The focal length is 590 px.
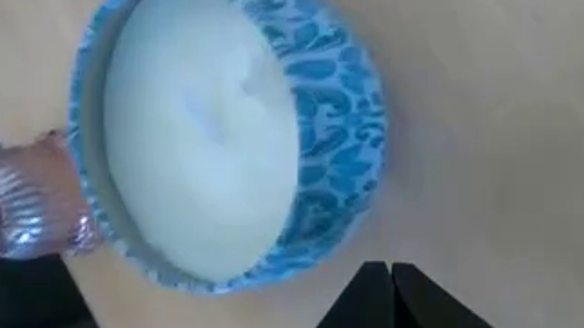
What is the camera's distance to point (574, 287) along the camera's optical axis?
0.103 metres

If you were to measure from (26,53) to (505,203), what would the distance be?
0.486ft

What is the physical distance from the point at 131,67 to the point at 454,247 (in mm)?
80

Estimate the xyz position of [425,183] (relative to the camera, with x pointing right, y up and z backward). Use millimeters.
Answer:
(27, -4, -117)

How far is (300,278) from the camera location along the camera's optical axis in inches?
5.42

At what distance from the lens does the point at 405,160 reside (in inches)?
4.67

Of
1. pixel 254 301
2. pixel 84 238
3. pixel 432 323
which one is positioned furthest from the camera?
pixel 84 238

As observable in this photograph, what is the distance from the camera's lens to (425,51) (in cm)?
11.3

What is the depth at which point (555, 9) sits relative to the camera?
99mm

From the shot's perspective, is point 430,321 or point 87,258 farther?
point 87,258

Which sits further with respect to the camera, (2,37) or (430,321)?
(2,37)

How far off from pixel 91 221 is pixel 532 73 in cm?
12.6

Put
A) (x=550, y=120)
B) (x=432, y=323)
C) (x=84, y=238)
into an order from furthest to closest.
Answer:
1. (x=84, y=238)
2. (x=550, y=120)
3. (x=432, y=323)

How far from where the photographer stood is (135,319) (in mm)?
175

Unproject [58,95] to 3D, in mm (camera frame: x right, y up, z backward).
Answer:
(-68, 20, -179)

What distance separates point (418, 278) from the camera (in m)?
0.094

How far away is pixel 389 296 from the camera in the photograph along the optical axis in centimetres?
8.6

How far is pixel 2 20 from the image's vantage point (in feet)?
0.624

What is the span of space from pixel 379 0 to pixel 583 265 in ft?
0.208

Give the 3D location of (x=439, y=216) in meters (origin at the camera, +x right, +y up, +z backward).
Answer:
(0.030, -0.011, -0.116)

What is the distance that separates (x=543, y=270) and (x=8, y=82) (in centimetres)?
16.7
